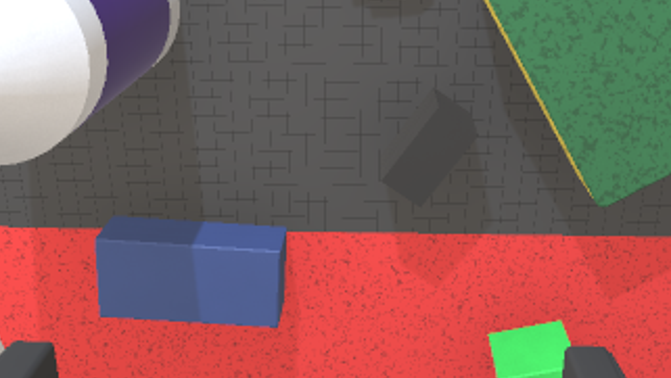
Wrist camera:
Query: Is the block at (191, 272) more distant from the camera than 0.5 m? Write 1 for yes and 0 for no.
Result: 0
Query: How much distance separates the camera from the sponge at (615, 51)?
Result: approx. 0.267 m
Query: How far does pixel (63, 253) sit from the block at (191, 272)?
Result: approx. 0.071 m
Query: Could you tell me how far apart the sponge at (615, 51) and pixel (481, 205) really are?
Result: approx. 0.097 m
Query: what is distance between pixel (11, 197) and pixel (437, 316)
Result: approx. 0.206 m
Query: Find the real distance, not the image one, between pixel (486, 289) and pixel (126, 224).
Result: approx. 0.169 m
